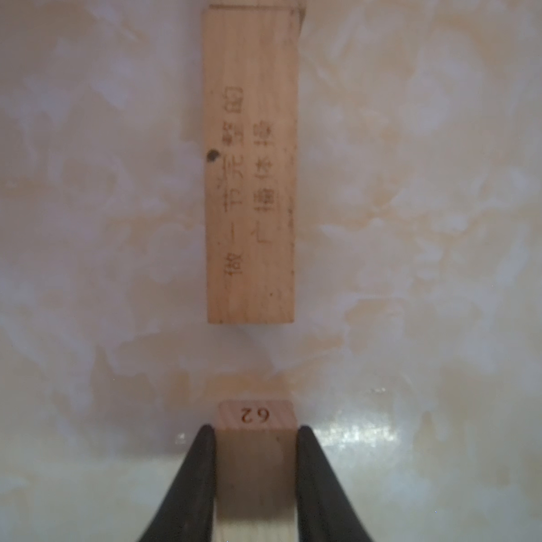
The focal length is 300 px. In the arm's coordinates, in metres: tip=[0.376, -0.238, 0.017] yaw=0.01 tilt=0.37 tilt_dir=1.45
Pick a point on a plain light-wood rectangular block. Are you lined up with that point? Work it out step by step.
Plain light-wood rectangular block: pixel (260, 260)
Where the gripper would land: (256, 440)
Gap right in the picture ≈ 0.001 m
Gap up in the picture ≈ 0.054 m
Picture right, in the arm's axes = (cos(yaw), sin(yaw)) = (cos(0.01), sin(0.01)) = (1.000, 0.010)
Picture up, in the arm's axes = (-sin(yaw), cos(yaw)) = (-0.010, 1.000)
Move = gap right × picture right + gap up × picture up = 0.001 × (1.000, 0.010) + 0.054 × (-0.010, 1.000) = (0.000, 0.054) m
New position = tip + move = (0.376, -0.238) + (0.000, 0.054) = (0.376, -0.184) m
Distance to move = √(0.000² + 0.054²) = 0.054 m
Lined up (within 0.02 m)? 0.054 ≥ 0.02, so no
